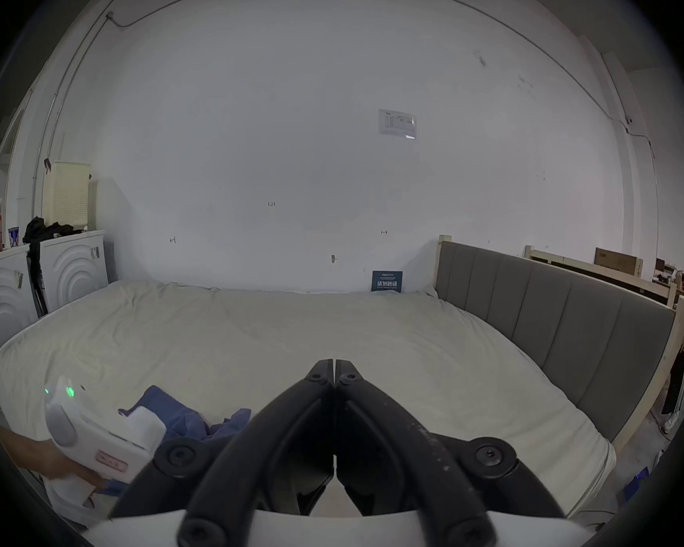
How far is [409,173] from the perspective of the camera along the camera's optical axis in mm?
1137

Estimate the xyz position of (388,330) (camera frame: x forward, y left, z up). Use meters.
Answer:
(0.763, -0.164, -0.200)

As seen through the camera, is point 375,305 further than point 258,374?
Yes

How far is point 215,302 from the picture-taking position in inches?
35.61

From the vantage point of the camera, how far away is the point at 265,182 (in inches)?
42.31

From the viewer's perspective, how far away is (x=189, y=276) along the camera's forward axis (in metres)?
1.141

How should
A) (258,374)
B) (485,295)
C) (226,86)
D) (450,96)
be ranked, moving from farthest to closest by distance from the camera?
(450,96) > (226,86) > (485,295) > (258,374)

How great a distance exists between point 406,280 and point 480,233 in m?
0.595

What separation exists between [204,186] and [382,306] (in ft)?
3.770

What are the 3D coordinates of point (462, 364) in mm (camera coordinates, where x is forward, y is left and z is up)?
(540, -339, -258)

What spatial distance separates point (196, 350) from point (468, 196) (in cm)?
154.8

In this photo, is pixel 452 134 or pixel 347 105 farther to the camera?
pixel 452 134

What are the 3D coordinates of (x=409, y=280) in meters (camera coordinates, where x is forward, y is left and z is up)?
(1.273, -0.399, -0.043)

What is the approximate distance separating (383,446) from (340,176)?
119.7cm

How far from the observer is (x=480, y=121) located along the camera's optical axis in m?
1.077

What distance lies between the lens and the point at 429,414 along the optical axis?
1.280ft

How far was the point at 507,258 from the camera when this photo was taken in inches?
25.47

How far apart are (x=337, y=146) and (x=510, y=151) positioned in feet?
4.101

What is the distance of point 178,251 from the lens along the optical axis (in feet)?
3.614

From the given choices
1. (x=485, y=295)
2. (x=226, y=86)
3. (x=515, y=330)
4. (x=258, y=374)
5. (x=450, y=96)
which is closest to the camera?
(x=258, y=374)

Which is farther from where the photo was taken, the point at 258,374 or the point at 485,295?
the point at 485,295

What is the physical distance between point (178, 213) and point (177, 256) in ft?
0.846

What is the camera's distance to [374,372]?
538 mm
